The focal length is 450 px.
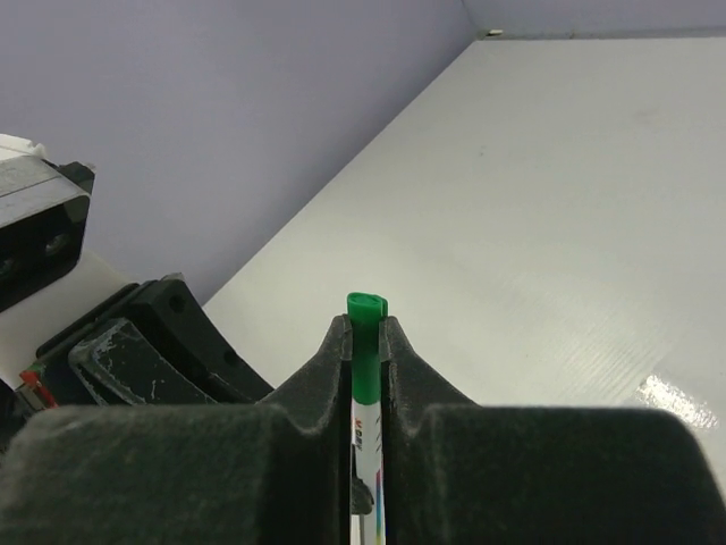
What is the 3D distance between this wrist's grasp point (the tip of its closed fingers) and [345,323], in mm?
16

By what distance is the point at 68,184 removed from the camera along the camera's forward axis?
14.8cm

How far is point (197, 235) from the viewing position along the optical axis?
0.684 m

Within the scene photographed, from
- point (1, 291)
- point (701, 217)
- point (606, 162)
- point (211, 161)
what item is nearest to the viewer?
point (1, 291)

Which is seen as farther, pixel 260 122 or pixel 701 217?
pixel 260 122

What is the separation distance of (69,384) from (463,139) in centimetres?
53.9

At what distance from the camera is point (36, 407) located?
0.491 ft

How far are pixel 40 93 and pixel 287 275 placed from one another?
364 mm

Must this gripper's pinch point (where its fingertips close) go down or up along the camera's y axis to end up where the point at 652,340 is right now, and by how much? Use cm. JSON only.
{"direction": "down", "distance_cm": 2.8}

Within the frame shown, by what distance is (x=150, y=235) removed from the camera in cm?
65.0

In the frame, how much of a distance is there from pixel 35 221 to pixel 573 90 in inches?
21.90

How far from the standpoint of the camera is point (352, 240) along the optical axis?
58.5 centimetres

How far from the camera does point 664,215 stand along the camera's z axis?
36.4 centimetres

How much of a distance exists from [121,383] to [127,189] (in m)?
0.544

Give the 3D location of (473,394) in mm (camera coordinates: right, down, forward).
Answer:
(83, 94, 360)

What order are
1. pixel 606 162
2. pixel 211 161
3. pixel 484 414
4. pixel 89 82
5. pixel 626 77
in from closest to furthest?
pixel 484 414, pixel 606 162, pixel 626 77, pixel 89 82, pixel 211 161

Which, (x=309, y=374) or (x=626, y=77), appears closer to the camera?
(x=309, y=374)

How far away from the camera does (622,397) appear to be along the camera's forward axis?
11.79 inches

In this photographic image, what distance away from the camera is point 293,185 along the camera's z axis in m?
0.728

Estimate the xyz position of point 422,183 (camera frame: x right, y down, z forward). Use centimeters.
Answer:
(6.7, -12.3, 57.6)

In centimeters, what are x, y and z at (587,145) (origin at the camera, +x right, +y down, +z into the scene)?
(22.4, -13.7, 45.7)

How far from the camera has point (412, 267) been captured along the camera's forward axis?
1.610 feet

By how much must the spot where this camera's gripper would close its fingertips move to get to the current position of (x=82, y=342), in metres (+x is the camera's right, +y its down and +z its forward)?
(-0.101, 0.007, 0.006)

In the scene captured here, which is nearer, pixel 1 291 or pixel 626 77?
pixel 1 291

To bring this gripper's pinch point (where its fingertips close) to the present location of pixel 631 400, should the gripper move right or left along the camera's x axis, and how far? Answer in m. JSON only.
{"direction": "right", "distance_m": 0.176}

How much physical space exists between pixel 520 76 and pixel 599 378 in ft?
1.481

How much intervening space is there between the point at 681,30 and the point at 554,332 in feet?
1.327
